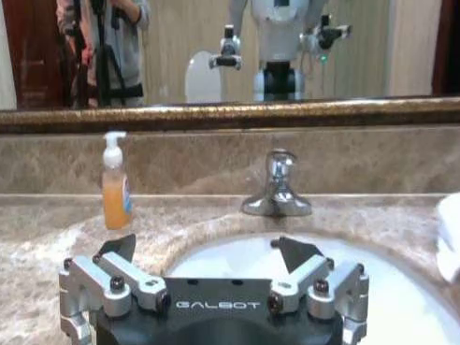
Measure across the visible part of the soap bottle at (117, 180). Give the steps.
True size: about 4.5 cm
Edges: (102, 181), (127, 180)
Size in the image = sqrt((127 - 102)^2 + (181 - 180)^2) = 25 px
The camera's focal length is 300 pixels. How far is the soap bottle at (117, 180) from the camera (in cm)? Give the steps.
Depth = focal length * true size / size in the image = 300 * 4.5 / 25 = 54.0 cm
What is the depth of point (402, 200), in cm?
59.0
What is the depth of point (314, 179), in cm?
62.3
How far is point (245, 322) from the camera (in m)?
0.103
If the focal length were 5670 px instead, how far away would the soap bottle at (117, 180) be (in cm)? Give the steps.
Depth = focal length * true size / size in the image = 5670 * 4.5 / 25 = 1020.6 cm
